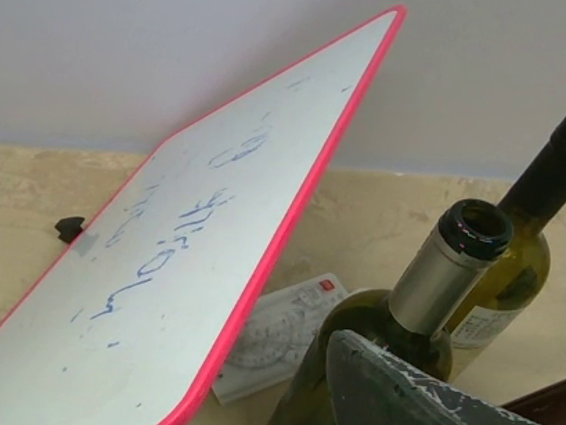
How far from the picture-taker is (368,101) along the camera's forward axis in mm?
671

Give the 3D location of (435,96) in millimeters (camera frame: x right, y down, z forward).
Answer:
(157, -123, 678)

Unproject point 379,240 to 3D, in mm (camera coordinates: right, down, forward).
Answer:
(99, 30, 662)

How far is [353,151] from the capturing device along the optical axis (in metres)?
0.72

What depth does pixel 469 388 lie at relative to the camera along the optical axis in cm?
55.9

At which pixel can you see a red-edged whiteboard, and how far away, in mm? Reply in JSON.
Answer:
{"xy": [205, 240], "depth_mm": 322}

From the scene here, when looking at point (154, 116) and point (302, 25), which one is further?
point (154, 116)

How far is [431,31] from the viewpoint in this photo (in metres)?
0.62

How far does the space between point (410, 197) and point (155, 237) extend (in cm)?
40.9

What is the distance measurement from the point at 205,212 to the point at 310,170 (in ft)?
0.26

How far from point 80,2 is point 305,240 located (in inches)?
12.65

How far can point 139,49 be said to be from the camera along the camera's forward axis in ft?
1.90

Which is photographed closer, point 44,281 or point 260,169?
point 260,169

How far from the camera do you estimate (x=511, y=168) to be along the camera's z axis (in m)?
0.78

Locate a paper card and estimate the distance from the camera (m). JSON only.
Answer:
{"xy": [283, 337], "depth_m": 0.542}

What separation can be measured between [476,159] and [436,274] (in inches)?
20.35

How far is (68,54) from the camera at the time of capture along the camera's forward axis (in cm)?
57.0

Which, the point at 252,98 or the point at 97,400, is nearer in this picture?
the point at 97,400

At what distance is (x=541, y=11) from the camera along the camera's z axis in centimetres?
62.2
